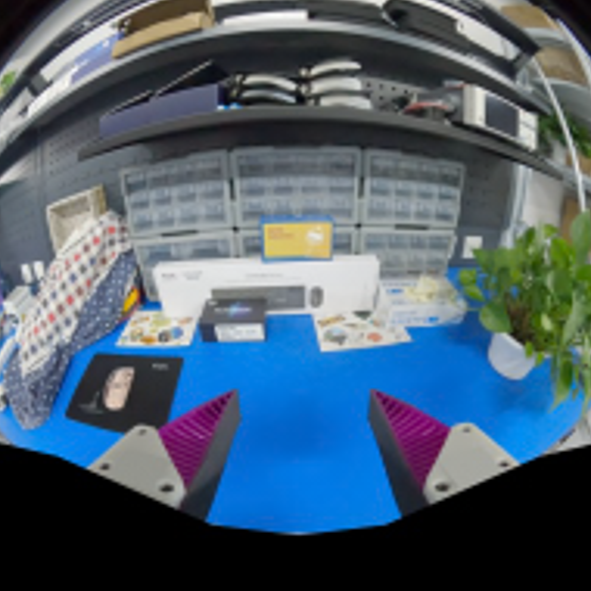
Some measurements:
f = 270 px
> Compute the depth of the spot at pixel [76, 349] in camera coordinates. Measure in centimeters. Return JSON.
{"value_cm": 52.1}
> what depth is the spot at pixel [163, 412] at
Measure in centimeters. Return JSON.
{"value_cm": 41.6}
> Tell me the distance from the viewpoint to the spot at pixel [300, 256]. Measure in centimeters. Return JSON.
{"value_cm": 58.9}
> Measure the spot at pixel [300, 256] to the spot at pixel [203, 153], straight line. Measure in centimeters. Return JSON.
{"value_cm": 31.7}
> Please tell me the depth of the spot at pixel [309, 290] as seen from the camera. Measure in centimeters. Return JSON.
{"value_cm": 63.6}
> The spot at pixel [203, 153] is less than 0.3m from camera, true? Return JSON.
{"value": false}
